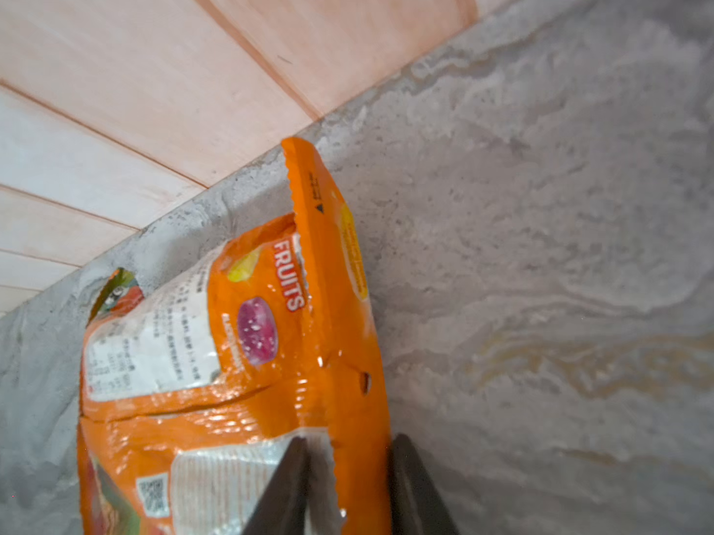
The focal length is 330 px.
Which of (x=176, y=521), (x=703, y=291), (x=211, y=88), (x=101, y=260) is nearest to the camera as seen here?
(x=703, y=291)

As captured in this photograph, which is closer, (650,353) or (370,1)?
(650,353)

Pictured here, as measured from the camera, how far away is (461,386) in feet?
0.31

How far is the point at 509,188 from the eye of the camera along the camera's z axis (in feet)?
0.31

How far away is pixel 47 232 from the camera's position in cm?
18.7

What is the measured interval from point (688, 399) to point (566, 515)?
3.6cm

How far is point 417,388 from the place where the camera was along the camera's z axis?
0.10m

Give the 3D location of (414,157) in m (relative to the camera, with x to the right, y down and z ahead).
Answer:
(0.019, -0.035, 0.112)

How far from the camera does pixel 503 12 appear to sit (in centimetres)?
10.5

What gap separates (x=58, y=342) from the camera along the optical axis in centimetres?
23.0

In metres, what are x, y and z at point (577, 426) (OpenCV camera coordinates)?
(0.053, 0.036, 0.080)

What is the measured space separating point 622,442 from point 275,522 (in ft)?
0.26

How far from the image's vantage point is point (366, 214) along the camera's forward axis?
119 millimetres

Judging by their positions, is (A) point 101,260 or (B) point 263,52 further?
(A) point 101,260

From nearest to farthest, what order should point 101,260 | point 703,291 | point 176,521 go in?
point 703,291 → point 176,521 → point 101,260

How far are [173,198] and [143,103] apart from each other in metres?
0.06

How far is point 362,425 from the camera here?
0.08 meters

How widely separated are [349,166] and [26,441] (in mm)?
306

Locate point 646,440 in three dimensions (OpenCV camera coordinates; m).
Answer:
(0.064, 0.036, 0.074)

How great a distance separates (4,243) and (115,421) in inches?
6.76

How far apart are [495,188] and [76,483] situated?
26.8 centimetres

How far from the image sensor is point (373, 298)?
0.11 metres
